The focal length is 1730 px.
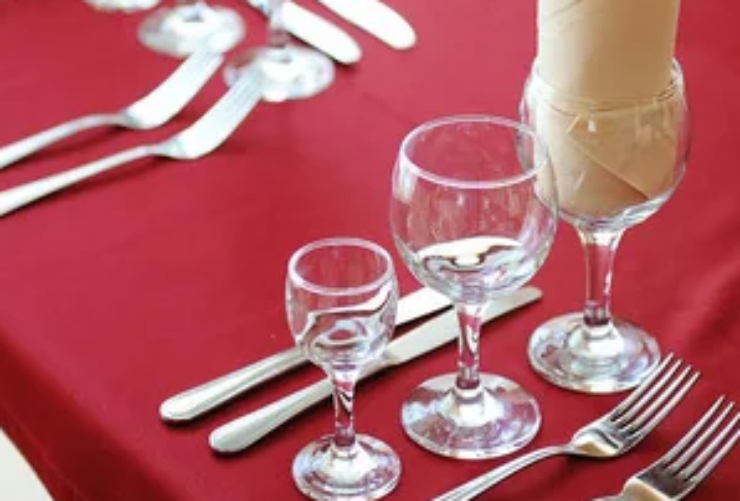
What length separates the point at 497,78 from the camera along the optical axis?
4.03 feet

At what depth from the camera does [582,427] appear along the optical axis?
90 centimetres

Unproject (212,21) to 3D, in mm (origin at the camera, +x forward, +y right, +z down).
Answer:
(1286, -117, -171)

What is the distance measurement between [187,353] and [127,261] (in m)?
0.10

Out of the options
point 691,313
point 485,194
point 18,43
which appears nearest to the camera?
point 485,194

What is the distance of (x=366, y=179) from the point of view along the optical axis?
1.11 m

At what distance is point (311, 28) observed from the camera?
1268mm

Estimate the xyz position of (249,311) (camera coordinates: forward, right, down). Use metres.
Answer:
(0.99, -0.07, 0.03)

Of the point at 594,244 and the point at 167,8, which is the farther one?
the point at 167,8

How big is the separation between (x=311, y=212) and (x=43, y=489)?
0.23m

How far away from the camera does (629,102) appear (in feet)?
2.93

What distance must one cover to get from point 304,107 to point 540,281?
0.82 feet

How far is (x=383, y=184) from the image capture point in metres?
1.10

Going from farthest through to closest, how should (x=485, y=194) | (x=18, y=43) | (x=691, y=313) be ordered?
(x=18, y=43)
(x=691, y=313)
(x=485, y=194)

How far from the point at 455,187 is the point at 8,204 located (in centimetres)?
36

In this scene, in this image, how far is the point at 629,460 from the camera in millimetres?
884

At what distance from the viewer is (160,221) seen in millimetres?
1067

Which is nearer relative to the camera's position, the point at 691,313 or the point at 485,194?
the point at 485,194

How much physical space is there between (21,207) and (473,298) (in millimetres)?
343

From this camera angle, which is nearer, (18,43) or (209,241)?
(209,241)

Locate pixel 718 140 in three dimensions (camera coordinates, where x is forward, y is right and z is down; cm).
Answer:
(115, 23, -7)

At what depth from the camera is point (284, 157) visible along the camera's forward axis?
1.13m

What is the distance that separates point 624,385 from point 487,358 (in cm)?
8
